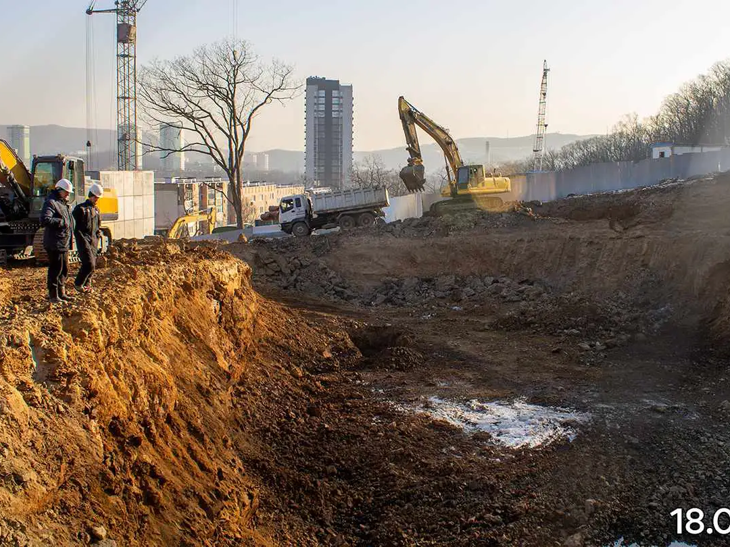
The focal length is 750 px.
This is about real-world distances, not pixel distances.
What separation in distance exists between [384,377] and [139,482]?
22.6 feet

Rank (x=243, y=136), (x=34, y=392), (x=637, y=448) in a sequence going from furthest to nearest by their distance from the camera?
(x=243, y=136) > (x=637, y=448) > (x=34, y=392)

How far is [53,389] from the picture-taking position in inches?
253

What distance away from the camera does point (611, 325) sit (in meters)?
16.1

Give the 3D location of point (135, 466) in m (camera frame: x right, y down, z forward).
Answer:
(-2.00, 1.69, 6.62)

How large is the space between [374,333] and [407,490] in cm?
808

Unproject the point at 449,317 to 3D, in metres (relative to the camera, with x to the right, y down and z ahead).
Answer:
(2.11, 1.10, 18.47)

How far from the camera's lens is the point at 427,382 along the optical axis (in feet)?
41.6

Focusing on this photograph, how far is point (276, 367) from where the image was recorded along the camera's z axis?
1234 cm

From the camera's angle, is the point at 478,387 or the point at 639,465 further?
the point at 478,387

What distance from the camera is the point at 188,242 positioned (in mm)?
20658

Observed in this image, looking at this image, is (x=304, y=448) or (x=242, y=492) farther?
(x=304, y=448)

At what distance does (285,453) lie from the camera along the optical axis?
909 centimetres

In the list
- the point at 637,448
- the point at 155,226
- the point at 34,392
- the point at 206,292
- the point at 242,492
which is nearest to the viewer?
the point at 34,392

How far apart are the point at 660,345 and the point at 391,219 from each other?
2374cm

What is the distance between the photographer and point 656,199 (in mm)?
24474

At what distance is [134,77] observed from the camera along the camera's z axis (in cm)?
5665

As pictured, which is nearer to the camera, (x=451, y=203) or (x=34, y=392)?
(x=34, y=392)

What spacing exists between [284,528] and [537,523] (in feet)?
8.32

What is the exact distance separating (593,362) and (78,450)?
1008 centimetres

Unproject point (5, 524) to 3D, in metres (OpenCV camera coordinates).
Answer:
(-2.32, 1.62, 4.91)

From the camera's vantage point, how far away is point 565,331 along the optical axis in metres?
16.1

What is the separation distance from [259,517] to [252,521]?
152 millimetres
